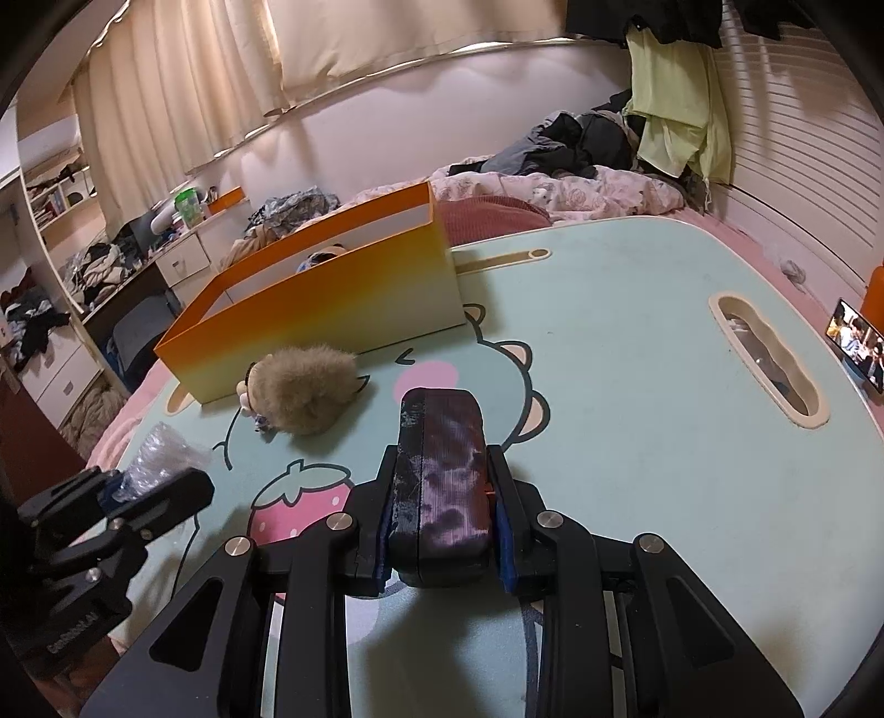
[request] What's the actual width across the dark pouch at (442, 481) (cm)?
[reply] 2.5 centimeters
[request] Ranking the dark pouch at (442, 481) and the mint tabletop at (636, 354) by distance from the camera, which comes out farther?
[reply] The mint tabletop
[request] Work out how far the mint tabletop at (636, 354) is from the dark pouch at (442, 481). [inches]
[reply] 4.8 inches
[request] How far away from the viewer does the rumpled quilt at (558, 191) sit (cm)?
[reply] 51.4 centimeters
